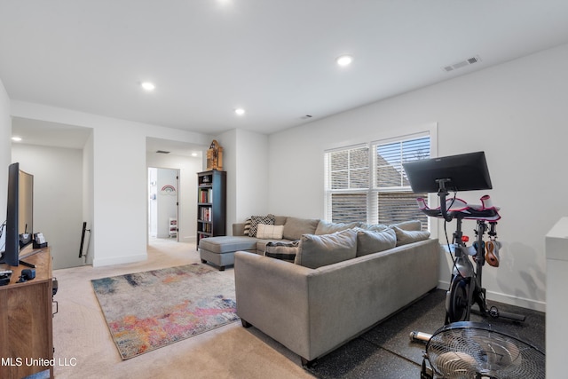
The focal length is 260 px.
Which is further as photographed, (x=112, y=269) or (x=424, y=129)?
(x=112, y=269)

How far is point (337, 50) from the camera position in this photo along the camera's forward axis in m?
2.55

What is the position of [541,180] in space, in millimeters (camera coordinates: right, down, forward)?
(2506, -86, 2574)

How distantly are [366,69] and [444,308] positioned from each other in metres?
2.63

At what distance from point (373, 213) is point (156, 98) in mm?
3547

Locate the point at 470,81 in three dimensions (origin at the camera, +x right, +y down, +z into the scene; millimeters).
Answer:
(2133, -1236, 3023)

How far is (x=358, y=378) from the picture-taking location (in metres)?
1.64

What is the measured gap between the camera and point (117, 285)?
343 cm

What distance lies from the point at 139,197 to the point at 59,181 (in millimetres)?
2947

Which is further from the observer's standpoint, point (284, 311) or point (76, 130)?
point (76, 130)

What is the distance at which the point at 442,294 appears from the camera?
305cm

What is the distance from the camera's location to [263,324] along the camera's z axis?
2.05 meters

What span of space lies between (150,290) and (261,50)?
3.02 meters

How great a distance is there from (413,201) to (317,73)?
2.09m

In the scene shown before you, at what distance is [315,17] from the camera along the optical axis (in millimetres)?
2088

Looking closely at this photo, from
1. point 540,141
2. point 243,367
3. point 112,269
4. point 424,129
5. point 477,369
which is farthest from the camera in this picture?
point 112,269

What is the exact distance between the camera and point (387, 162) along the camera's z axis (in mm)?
3838

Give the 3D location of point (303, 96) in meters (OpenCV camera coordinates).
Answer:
(0.27, -1.30, 3.69)

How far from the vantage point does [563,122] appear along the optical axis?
248 cm

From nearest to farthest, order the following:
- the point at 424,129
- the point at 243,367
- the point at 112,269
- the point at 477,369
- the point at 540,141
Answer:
1. the point at 477,369
2. the point at 243,367
3. the point at 540,141
4. the point at 424,129
5. the point at 112,269

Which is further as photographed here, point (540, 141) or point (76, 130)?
point (76, 130)

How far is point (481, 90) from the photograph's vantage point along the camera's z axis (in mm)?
2953

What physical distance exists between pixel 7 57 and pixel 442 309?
5.00 metres
